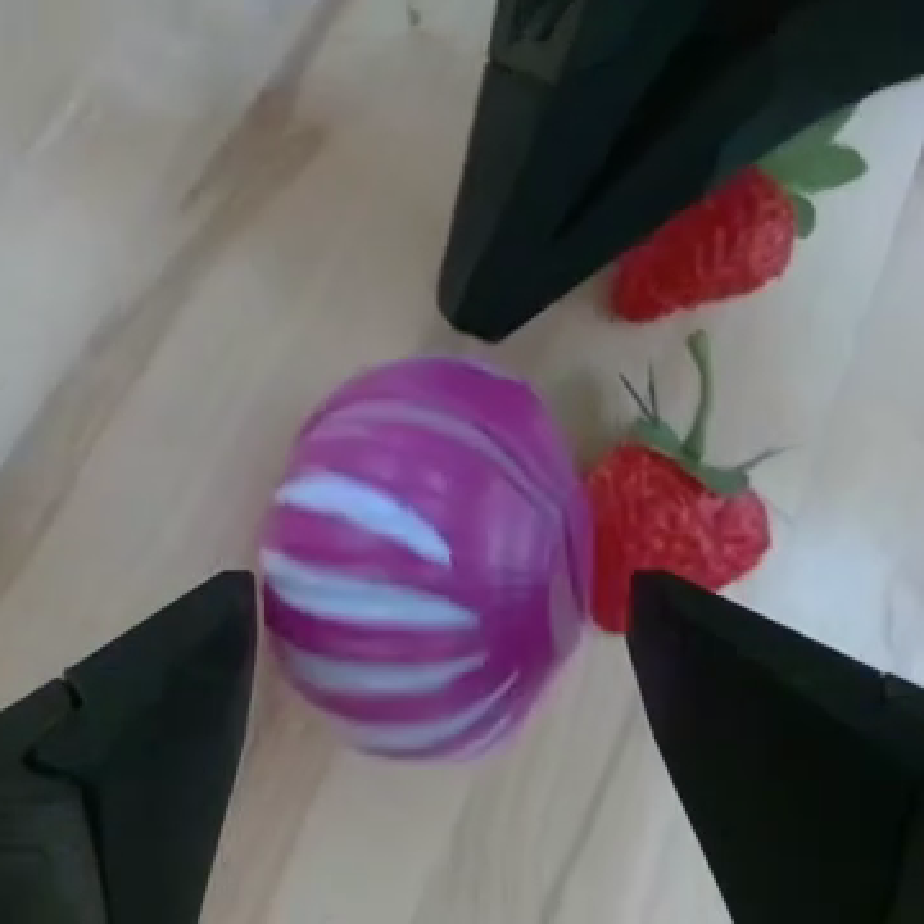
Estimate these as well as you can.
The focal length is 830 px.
From the camera's view, is the claim 'the strawberry @ (717, 252) is not right of the striped purple ball' mistaken?
Answer: yes
Suppose a half-photo thumbnail must exclude the strawberry @ (717, 252). Which half, left or right, should it show?
Answer: left
In a camera coordinate system whose z axis points into the scene, would the striped purple ball sit at a higher z than the strawberry @ (717, 252)?
Answer: no
If this photo were rotated 180 degrees, which would then sit nearer the bottom edge, the striped purple ball or the strawberry @ (717, 252)?
Answer: the strawberry
If the two were slid sideways, each keeping its distance from the camera, until they overlapped in the picture, which of the striped purple ball or the strawberry @ (717, 252) would be on top?
Answer: the striped purple ball
